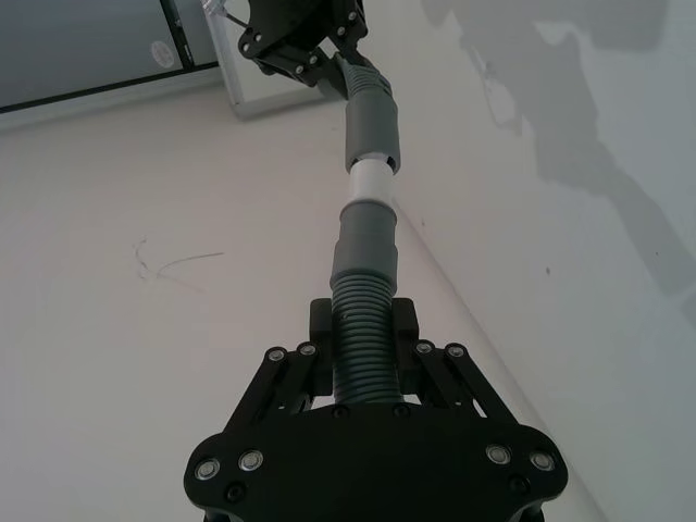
Q1. The spot at pixel [102, 369] vs the spot at pixel [668, 65]: is the first one nearer the camera? True or false?
A1. false

Q2. How much is the distance from the spot at pixel [127, 424] to the spot at pixel [668, 65]?
A2. Roughly 50.5 centimeters.

Q3. From the camera's point of view, is the spot at pixel [127, 424] more than 74 centimeters away? True or false?
A3. false

